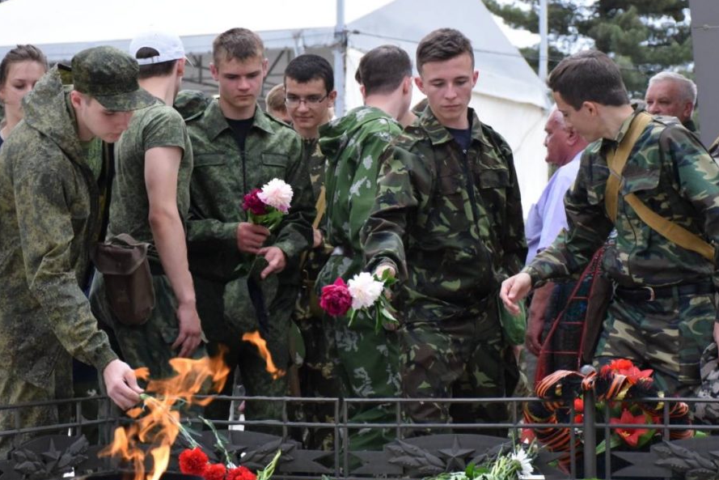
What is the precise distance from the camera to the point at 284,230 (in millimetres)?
10068

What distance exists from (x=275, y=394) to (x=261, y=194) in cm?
99

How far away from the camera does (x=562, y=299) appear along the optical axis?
408 inches

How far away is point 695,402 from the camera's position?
7.51 meters

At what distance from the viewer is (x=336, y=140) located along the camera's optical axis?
33.0ft

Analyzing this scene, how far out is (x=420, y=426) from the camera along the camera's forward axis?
306 inches

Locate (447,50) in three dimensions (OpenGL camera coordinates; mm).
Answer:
(365, 783, -9369)

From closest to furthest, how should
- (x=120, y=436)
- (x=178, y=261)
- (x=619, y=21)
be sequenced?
1. (x=120, y=436)
2. (x=178, y=261)
3. (x=619, y=21)

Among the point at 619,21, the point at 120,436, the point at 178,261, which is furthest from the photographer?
the point at 619,21

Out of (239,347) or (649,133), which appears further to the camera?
(239,347)

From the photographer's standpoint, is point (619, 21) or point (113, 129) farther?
point (619, 21)

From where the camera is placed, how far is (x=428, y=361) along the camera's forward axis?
9037 mm

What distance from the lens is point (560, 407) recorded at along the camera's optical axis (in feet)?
25.5

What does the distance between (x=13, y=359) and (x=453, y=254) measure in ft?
6.46

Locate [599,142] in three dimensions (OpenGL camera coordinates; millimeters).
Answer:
(931, 379, -8779)

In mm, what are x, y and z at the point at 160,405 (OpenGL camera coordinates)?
(-648, -540, -7374)

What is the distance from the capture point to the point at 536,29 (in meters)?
64.4

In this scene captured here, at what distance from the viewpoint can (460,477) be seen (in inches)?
294

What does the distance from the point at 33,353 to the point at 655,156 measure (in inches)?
93.5

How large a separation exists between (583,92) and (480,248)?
2.95ft

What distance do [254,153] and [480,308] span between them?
1421 millimetres

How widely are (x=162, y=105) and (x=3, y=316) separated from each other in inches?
60.0

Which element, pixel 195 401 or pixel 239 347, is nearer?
pixel 195 401
